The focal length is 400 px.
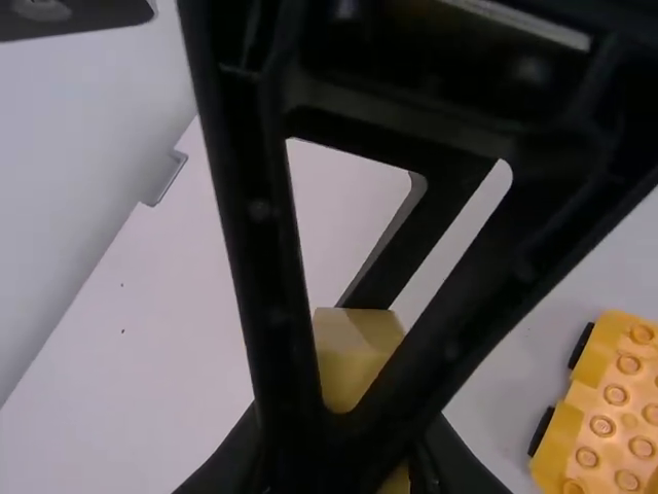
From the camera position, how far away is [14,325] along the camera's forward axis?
394 mm

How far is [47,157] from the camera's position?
1.202 ft

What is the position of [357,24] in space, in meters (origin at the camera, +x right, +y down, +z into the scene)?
(0.002, -0.023, 0.041)

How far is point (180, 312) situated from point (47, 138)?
202 mm

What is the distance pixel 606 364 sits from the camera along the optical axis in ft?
0.62

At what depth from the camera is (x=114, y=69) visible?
15.08 inches

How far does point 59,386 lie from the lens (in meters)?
0.37

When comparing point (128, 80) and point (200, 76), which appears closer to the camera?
point (200, 76)

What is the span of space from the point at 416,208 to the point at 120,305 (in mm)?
366

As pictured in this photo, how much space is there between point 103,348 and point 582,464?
0.37 meters

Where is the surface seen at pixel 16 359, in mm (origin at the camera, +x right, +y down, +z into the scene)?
(-328, 111, 406)

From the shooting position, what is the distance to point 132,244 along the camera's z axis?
1.321 ft

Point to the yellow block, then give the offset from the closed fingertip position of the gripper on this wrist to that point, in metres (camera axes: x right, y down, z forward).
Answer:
(352, 355), offset (0.002, -0.017, -0.028)

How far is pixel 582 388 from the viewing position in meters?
0.19

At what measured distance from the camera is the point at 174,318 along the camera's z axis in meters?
0.34

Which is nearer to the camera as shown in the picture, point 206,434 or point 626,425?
point 626,425

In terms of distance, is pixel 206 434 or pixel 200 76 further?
pixel 206 434

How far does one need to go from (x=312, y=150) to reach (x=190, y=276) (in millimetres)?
154
